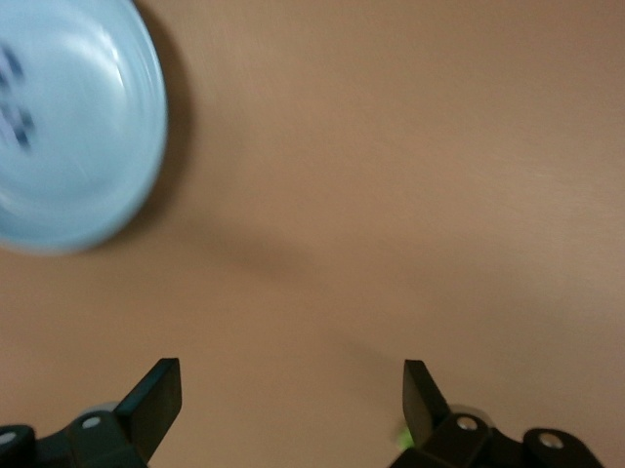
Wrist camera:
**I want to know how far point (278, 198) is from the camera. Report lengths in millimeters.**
268 millimeters

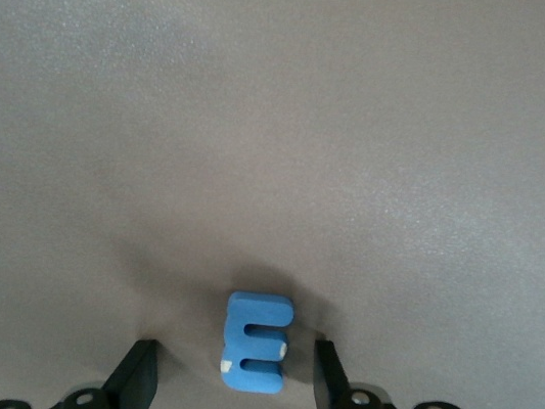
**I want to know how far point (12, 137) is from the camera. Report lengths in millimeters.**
134 millimeters

